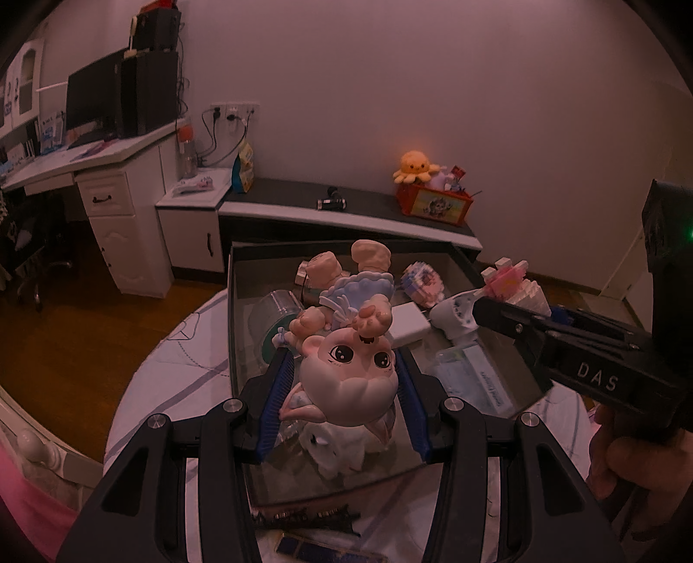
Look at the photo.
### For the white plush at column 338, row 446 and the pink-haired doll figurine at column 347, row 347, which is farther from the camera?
The white plush.

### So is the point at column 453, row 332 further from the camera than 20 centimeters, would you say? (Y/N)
Y.

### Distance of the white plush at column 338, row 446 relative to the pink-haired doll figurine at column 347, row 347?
9.1 centimeters.

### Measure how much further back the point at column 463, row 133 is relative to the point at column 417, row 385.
99.7 centimeters.

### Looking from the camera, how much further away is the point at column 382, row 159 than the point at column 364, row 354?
109.9 centimeters.

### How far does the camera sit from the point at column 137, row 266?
92.4 centimeters.

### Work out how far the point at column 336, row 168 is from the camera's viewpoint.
122.4 centimeters.

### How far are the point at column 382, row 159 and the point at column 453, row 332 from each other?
114.8 centimeters.

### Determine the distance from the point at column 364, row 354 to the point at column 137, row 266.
123.1 centimeters.

